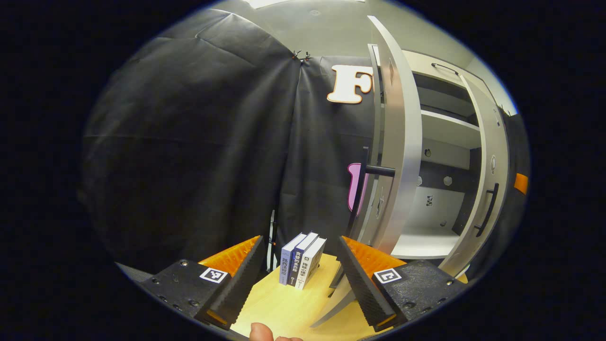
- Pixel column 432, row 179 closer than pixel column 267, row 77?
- Yes
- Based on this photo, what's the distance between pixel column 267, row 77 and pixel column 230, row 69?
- 20.6 cm
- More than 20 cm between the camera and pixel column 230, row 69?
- Yes
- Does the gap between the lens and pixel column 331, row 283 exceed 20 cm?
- Yes
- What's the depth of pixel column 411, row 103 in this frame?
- 8.9 cm
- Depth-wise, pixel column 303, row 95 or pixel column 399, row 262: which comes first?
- Pixel column 399, row 262
